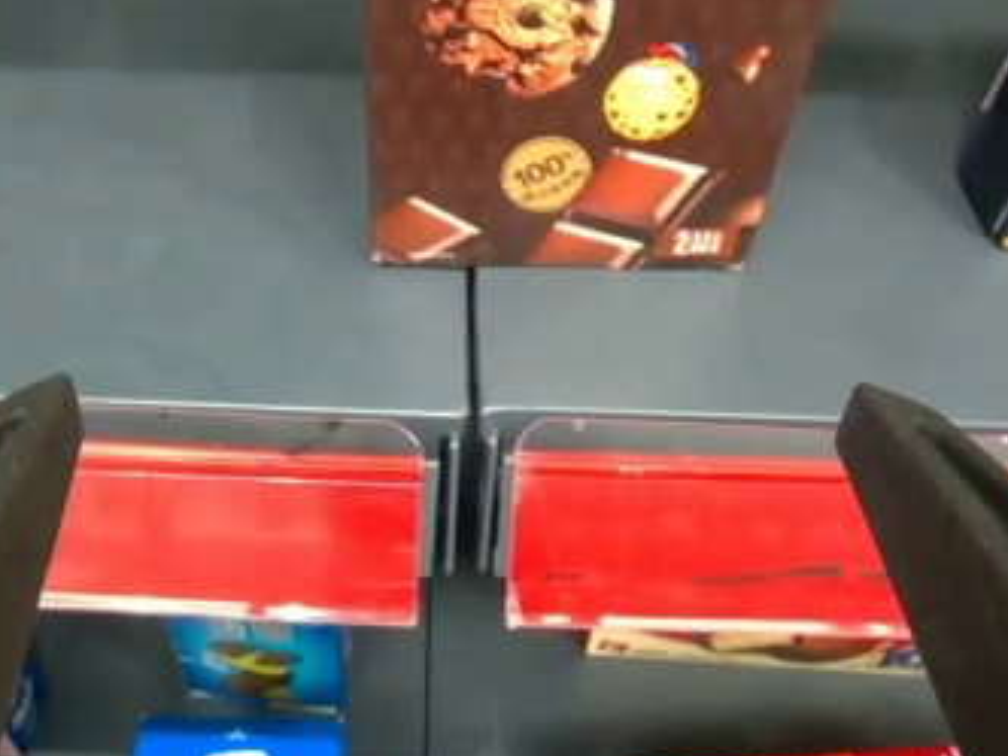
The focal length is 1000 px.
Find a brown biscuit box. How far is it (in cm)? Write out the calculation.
Location: (599, 65)
Edges: (368, 83), (803, 83)
Apparent size = 803 - 368 = 435 px
Real size: about 9.3 cm
Depth = focal length * real size / apparent size = 1000 * 9.3 / 435 = 21.4 cm
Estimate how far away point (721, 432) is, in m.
0.216
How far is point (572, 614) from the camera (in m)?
0.227
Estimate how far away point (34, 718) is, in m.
0.615
